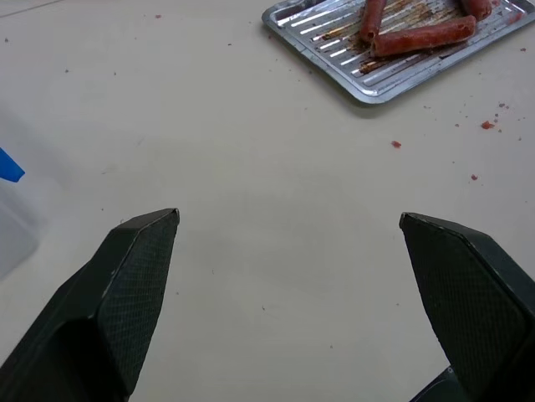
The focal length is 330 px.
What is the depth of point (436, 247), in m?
0.080
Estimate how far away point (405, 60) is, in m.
0.248
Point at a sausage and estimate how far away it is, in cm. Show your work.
Position in the image: (454, 31)
Edge pixels: (372, 48), (475, 26)
Size in pixels = sqrt((475 - 372)^2 + (48 - 26)^2) = 105 px
True size: about 8.3 cm
Distance from the camera = focal length * true size / size in pixels = 330 * 8.3 / 105 = 26.1 cm
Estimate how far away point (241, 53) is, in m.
0.254
